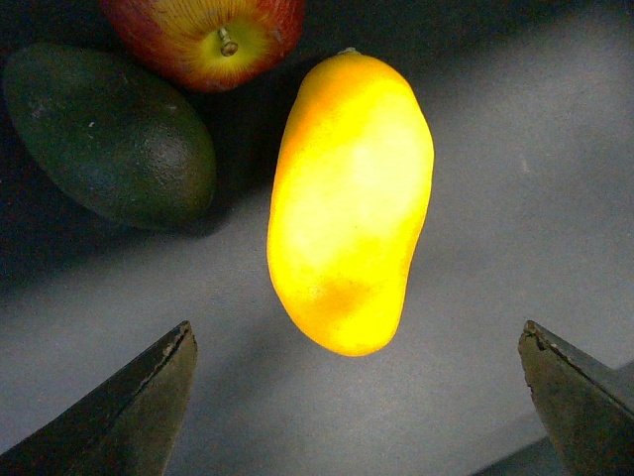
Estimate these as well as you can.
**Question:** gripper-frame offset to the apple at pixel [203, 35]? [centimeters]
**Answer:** Move 4.9 cm left, 6.4 cm up and 8.2 cm forward.

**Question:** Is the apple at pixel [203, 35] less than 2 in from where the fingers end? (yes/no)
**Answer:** No.

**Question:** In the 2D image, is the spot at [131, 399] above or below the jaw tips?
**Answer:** In the 2D image, the spot at [131, 399] is below the jaw tips.

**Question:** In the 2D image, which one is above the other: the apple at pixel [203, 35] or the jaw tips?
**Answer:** The apple at pixel [203, 35] appears above the jaw tips in the 2D image.

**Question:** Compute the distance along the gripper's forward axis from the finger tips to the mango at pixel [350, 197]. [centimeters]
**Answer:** 4.9 cm or so.

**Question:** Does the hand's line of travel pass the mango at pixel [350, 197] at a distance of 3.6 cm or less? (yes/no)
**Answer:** Yes.

